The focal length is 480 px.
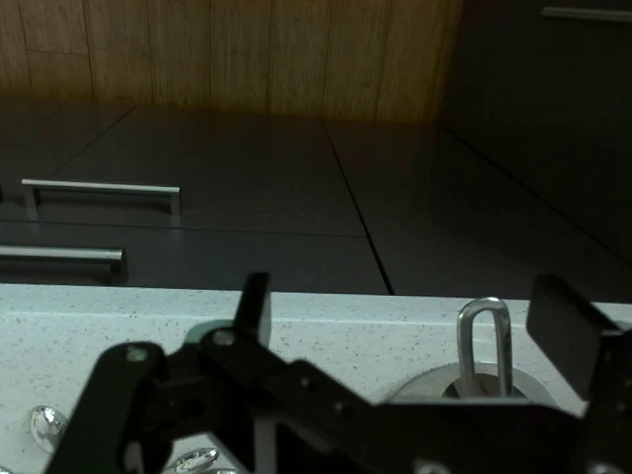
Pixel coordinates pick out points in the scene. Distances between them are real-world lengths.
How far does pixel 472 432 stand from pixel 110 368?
7.4 cm

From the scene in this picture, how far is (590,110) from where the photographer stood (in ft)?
1.898

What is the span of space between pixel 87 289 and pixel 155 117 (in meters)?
0.660

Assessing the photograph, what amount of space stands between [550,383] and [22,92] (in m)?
1.133

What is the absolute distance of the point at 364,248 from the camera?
0.504m

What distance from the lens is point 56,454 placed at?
0.263 feet

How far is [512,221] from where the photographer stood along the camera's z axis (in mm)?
595

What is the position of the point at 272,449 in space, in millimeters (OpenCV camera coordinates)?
(-9, 43, 97)

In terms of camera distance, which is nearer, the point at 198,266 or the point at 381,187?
the point at 198,266

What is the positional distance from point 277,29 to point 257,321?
0.993m

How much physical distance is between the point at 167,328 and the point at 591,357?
29.4 cm

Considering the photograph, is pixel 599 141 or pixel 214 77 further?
pixel 214 77

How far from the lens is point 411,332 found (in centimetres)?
36.4

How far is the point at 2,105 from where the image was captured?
3.073 feet

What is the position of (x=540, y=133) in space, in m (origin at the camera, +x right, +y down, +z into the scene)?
(0.313, -0.144, 0.680)

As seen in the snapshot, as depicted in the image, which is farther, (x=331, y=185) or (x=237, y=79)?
(x=237, y=79)

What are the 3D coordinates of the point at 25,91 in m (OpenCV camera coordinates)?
(-0.629, -0.316, 1.037)

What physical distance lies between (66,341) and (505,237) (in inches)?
17.75

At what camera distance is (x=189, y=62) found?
1.028 m

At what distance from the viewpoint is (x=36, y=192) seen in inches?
21.57

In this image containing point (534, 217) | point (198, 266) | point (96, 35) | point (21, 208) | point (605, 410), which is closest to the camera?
point (605, 410)

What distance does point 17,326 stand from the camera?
34.5 centimetres

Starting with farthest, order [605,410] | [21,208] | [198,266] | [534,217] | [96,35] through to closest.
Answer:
[96,35] → [534,217] → [21,208] → [198,266] → [605,410]
